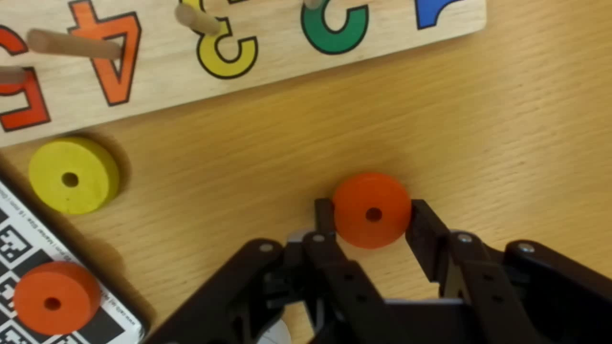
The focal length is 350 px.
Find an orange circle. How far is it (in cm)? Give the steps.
Location: (370, 231)
Opposite edges: (369, 172), (376, 248)
Size in the image = √((376 − 369)² + (248 − 172)²) = 76 px
Actual size ≈ 3.6 cm
Depth = focal length × actual size ÷ size in the image = 350 × 3.6 ÷ 76 = 16.6 cm
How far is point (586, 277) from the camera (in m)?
0.10
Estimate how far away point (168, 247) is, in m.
0.18
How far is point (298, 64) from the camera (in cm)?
14.5
